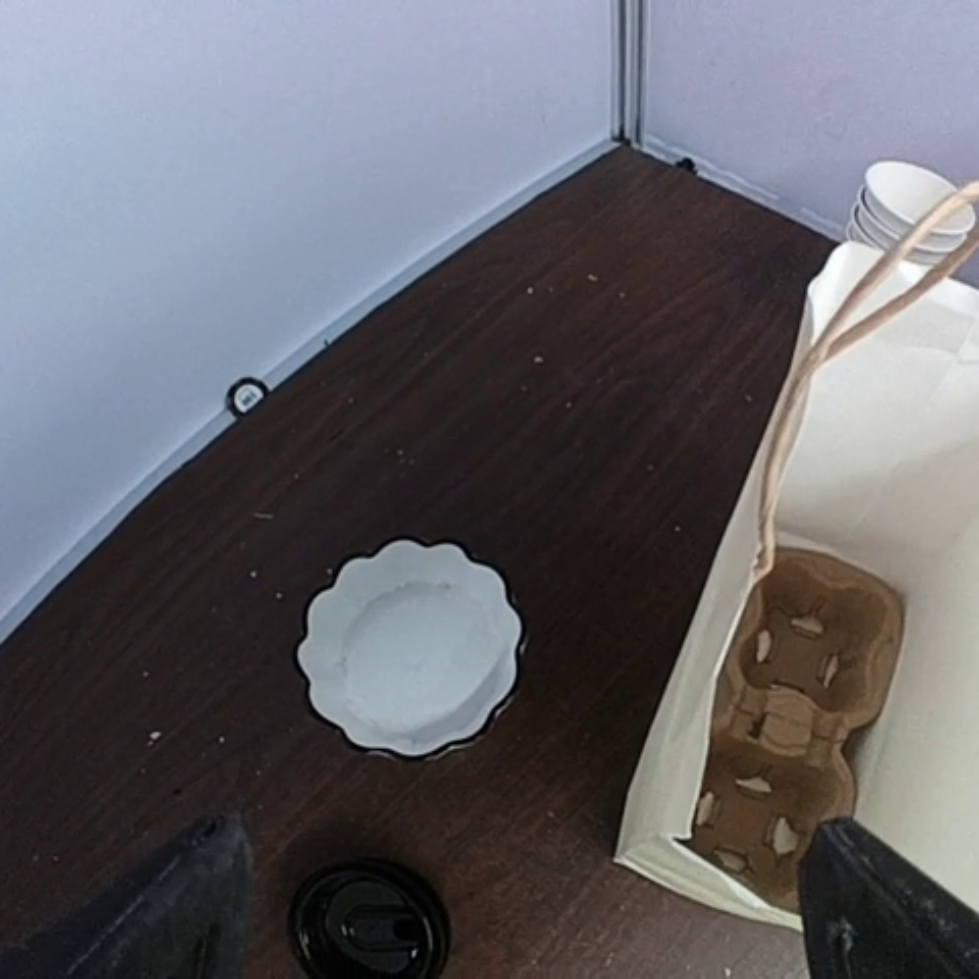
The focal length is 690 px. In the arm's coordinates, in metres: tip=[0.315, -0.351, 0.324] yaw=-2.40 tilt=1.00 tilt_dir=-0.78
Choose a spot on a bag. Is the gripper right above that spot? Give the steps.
Bag: at (953, 449)
Going straight down, the gripper lands at: (568, 895)
Offset right in the picture ≈ 0.183 m
Offset up in the picture ≈ 0.164 m
Picture right, in the arm's axes = (cos(yaw), sin(yaw)) = (cos(-2.40), sin(-2.40)) = (-0.737, -0.675)
Picture up, in the arm's axes = (-sin(yaw), cos(yaw)) = (0.675, -0.737)
Move = offset right × picture right + offset up × picture up = 0.183 × (-0.737, -0.675) + 0.164 × (0.675, -0.737) = (-0.024, -0.244) m
New position = tip + move = (0.315, -0.351) + (-0.024, -0.244) = (0.291, -0.595) m
Length of the move = √((-0.024)² + (-0.244)²) = 0.245 m
Lined up (within 0.02 m)? 0.245 ≥ 0.02, so no
